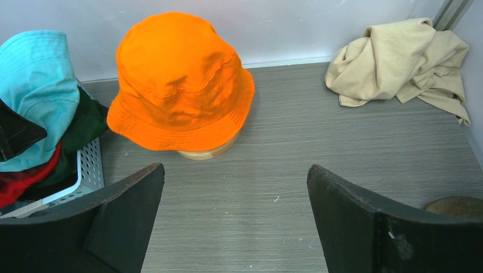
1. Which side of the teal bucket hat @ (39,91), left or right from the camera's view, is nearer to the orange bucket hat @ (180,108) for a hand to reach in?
right
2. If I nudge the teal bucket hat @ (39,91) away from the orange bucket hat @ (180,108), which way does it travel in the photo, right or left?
left
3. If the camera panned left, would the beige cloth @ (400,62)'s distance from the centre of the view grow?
yes
